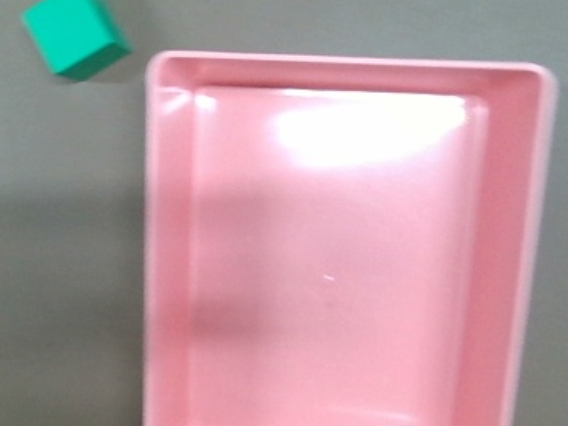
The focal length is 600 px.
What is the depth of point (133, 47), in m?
0.466
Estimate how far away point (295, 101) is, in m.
0.460
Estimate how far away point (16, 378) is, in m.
0.526
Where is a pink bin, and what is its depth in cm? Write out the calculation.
Pixel: (527, 263)
Edges: (145, 292), (527, 306)
Apparent span = √((527 − 145)² + (306 − 292)²) = 382 px
Real span ≈ 24.8 cm
Distance from the camera = focal length × real span ÷ apparent span = 600 × 24.8 ÷ 382 = 39.0 cm
